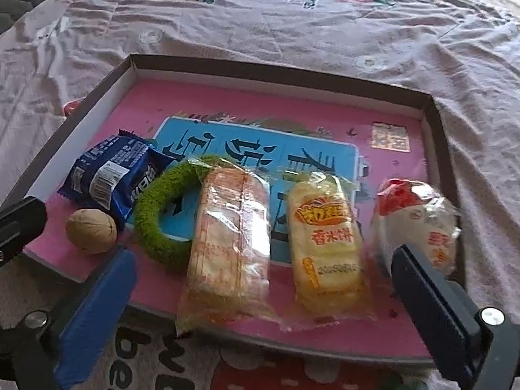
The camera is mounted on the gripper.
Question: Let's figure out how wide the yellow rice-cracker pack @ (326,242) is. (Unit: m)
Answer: 0.039 m

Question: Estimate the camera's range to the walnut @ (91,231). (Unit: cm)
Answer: 17.7 cm

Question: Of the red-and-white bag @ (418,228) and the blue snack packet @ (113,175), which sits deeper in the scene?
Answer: the blue snack packet

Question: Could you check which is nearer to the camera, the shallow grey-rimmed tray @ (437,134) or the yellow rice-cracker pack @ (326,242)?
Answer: the yellow rice-cracker pack

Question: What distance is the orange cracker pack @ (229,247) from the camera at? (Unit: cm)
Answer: 14.9 cm

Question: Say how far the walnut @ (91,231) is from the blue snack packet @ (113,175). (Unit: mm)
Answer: 44 mm

